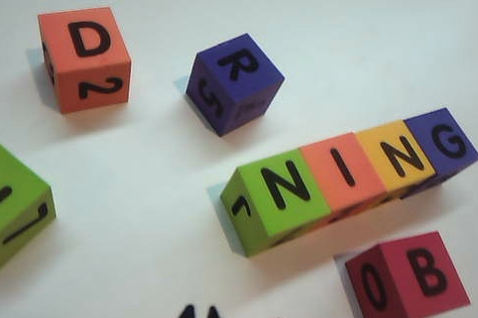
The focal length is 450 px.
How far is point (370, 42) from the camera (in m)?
0.47
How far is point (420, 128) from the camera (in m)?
0.36
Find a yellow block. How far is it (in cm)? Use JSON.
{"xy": [397, 157], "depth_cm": 33.9}
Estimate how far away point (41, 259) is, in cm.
28.4
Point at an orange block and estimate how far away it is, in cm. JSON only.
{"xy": [86, 55], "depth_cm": 30.6}
